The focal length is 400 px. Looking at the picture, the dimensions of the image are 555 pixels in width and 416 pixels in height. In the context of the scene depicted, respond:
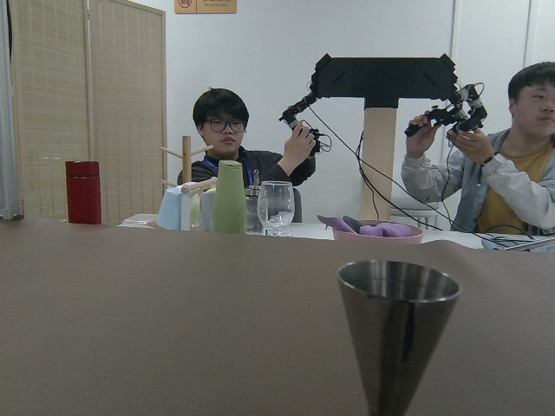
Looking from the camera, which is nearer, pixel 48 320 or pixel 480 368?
pixel 480 368

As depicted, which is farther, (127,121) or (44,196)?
(127,121)

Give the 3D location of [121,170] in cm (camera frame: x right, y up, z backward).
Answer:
(-77.8, 20.0, -201.3)

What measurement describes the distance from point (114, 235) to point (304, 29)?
6.902 feet

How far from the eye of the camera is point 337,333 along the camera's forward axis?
36.7cm

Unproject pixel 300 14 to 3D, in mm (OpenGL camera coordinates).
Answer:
(135, 1175, -2412)

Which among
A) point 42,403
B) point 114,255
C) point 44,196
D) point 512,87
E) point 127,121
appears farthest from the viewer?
point 127,121

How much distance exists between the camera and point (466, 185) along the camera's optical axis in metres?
1.502

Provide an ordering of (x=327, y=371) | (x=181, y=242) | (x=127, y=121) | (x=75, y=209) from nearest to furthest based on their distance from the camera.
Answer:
(x=327, y=371) < (x=181, y=242) < (x=75, y=209) < (x=127, y=121)

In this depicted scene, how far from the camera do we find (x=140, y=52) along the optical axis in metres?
1.997

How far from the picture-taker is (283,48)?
246.6 cm

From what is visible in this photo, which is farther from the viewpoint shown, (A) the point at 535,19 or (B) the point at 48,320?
(A) the point at 535,19

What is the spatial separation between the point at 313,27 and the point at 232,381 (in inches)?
97.16

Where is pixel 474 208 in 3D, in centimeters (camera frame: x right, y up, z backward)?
(72.9, 0.7, -149.4)

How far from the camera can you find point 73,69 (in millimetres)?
1743

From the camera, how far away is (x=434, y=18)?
7.606 ft

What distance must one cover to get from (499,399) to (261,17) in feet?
8.342

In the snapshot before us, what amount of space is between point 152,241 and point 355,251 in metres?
0.338

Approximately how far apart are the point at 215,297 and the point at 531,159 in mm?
1318

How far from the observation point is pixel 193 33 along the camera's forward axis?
2.519 m

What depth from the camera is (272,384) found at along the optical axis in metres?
0.285

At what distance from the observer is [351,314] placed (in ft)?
0.513

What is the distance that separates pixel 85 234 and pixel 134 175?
4.681ft
